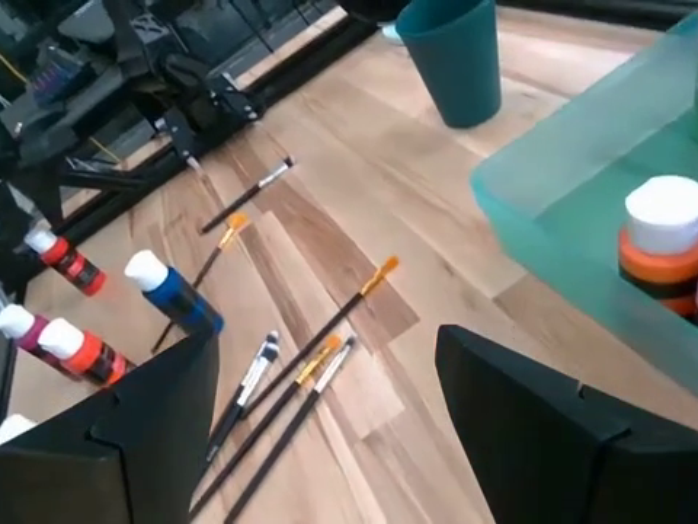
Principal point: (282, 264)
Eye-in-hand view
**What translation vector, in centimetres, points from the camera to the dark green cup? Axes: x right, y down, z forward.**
(12.1, -18.2, 36.5)

